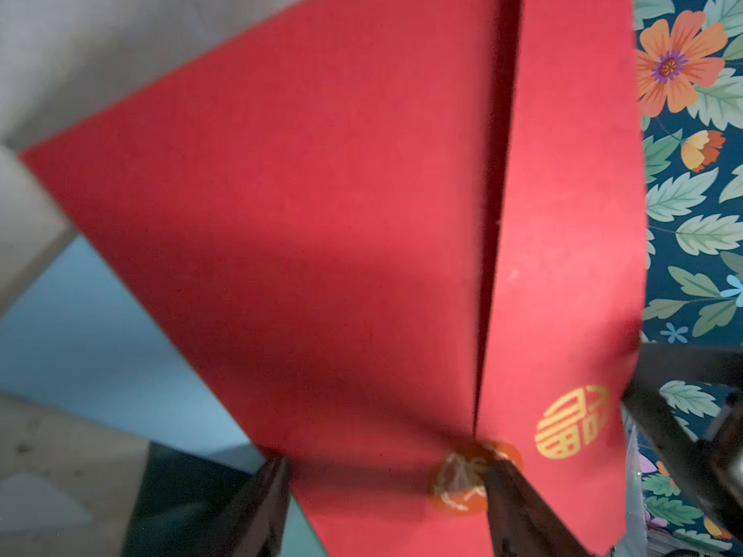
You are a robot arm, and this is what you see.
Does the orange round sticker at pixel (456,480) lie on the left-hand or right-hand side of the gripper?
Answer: right
